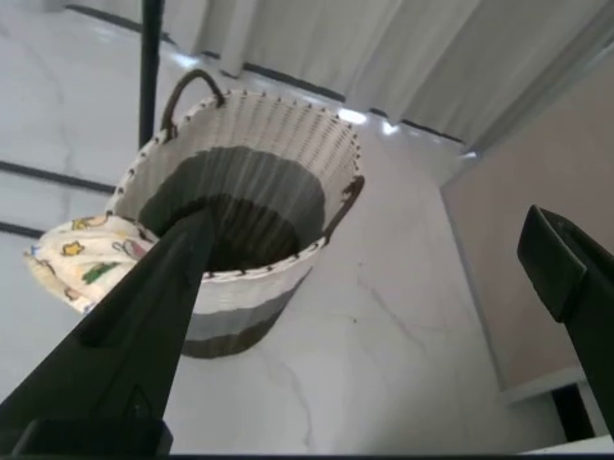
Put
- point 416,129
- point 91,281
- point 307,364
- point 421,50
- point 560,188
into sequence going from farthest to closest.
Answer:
point 416,129 > point 421,50 > point 560,188 > point 307,364 > point 91,281

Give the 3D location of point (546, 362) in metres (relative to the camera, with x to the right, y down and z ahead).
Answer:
(0.651, 0.360, 1.075)

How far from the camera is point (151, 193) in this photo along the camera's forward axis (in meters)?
0.697

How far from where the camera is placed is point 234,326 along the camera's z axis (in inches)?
29.74

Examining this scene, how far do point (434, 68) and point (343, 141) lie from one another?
85.8cm

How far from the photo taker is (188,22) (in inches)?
53.75

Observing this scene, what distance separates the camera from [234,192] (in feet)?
3.246

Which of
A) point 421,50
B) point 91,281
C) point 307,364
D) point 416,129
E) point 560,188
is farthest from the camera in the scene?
point 416,129

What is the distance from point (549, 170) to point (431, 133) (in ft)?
2.100

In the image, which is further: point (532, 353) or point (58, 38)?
point (58, 38)

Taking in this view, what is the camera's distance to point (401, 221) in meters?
1.412

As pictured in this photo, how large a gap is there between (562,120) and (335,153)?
2.634ft

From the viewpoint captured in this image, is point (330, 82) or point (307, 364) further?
point (330, 82)

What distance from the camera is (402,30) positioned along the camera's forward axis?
4.602 feet

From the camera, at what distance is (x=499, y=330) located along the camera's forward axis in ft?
4.028

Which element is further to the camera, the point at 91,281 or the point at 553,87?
the point at 553,87

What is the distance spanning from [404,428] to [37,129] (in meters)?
1.195

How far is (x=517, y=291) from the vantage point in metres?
1.202

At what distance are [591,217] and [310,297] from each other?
0.785 m

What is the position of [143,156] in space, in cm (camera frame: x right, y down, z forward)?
(-23.7, -10.8, 62.2)

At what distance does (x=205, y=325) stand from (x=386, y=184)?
3.134 ft

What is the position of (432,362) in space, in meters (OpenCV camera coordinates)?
(0.355, 0.373, 1.143)

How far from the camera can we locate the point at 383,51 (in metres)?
1.467
